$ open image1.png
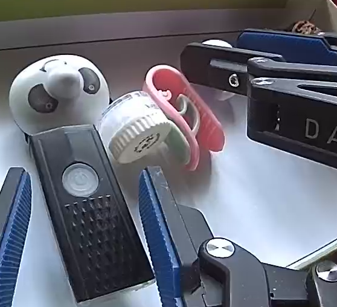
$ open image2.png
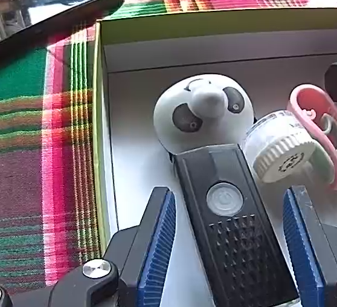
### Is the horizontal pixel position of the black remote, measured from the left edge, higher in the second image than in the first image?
yes

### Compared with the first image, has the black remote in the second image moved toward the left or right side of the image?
right

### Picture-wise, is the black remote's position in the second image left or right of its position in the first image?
right

